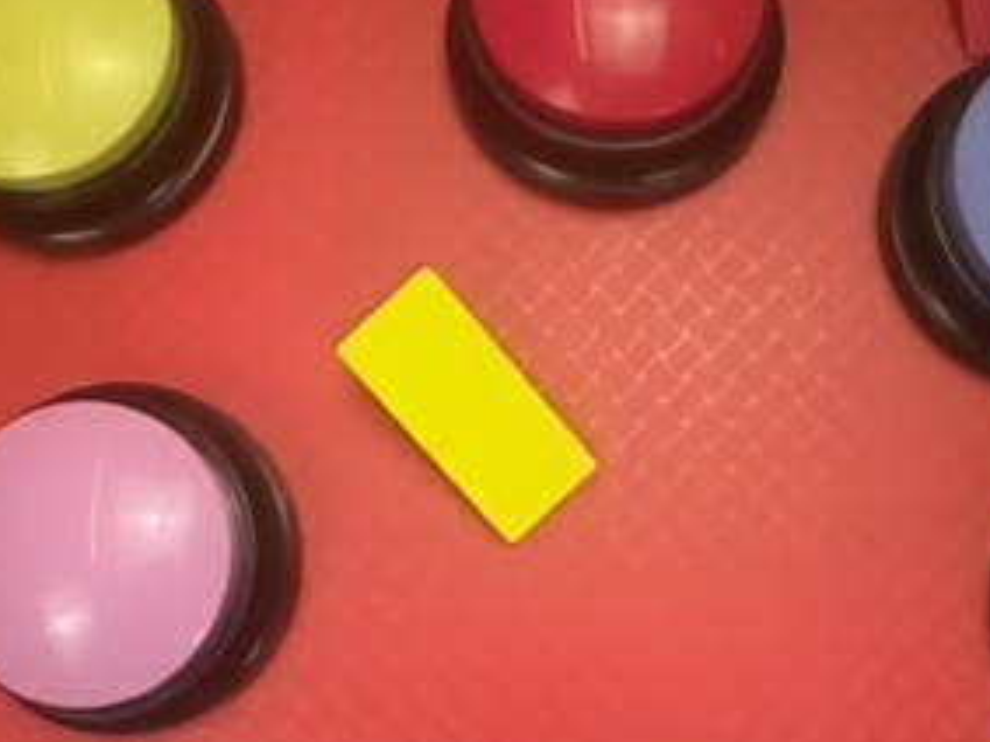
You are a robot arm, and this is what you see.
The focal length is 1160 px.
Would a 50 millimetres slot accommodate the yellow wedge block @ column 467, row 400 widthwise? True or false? True
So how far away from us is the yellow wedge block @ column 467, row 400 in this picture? Around 27.6 centimetres
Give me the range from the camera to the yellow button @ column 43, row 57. Around 26.1 centimetres
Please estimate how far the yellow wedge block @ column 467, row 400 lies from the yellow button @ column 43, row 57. Around 12.6 centimetres
